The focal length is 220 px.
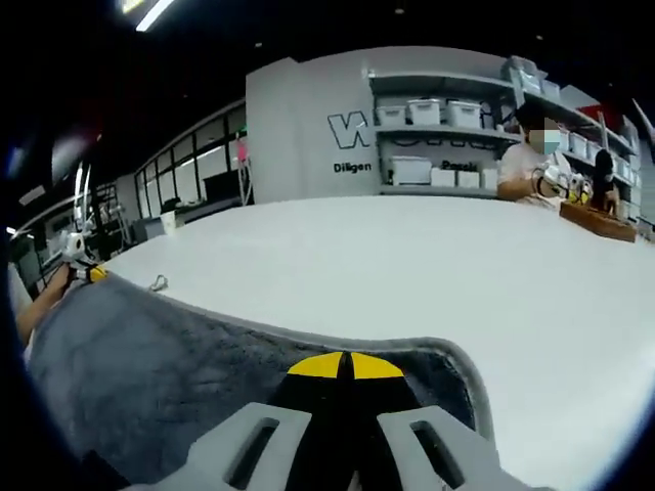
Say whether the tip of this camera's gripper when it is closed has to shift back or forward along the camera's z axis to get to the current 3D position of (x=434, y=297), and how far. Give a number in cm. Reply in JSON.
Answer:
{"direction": "forward", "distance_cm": 4.8}

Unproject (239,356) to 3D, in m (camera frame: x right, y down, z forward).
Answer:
(-0.066, 0.066, 0.120)

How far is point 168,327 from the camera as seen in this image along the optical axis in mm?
143

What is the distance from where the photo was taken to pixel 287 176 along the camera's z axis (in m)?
2.572

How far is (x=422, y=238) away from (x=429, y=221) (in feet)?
0.420

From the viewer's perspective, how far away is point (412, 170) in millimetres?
1953

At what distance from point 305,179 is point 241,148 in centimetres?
98.0

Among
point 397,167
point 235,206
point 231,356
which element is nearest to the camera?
point 231,356

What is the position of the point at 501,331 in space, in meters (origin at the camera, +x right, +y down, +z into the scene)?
(0.118, 0.056, 0.119)

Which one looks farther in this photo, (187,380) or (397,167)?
(397,167)

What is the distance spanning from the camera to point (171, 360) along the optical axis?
10.7cm

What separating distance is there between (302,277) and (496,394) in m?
0.212

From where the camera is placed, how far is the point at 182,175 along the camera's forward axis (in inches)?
149.45

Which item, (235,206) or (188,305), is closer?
(188,305)

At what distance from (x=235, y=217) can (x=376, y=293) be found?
73.5 cm

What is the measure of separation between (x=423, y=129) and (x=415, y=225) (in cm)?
163.3

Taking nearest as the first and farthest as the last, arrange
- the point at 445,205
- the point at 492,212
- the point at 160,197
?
the point at 492,212 → the point at 445,205 → the point at 160,197

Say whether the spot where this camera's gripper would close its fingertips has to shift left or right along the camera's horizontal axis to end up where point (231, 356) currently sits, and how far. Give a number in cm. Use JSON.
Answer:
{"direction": "left", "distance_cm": 8.4}

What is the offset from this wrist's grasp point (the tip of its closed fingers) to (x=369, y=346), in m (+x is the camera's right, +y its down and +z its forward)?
(0.007, 0.002, 0.001)

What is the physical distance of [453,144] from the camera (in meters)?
2.017

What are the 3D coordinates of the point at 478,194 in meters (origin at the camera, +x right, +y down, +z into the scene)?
(1.462, -0.650, 1.902)

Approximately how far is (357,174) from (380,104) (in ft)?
3.042

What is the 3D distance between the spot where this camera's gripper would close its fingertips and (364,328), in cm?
2.3

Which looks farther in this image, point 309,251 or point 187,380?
point 309,251

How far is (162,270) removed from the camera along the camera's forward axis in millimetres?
294

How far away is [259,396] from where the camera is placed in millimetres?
93

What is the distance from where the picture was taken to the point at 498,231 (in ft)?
1.086
